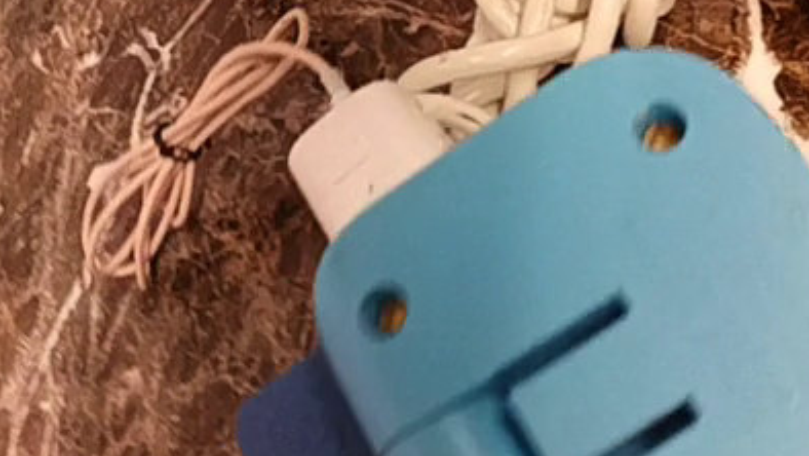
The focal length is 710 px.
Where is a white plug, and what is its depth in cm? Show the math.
Pixel: (376, 138)
Endpoints: (303, 194), (417, 106)
Apparent span = √((417 - 303)² + (194 - 106)²) = 144 px
Real span ≈ 2.5 cm
Distance = focal length · real span / apparent span = 710 · 2.5 / 144 = 12.3 cm
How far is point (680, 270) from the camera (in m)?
0.067
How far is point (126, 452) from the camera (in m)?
0.206
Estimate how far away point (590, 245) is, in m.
0.071
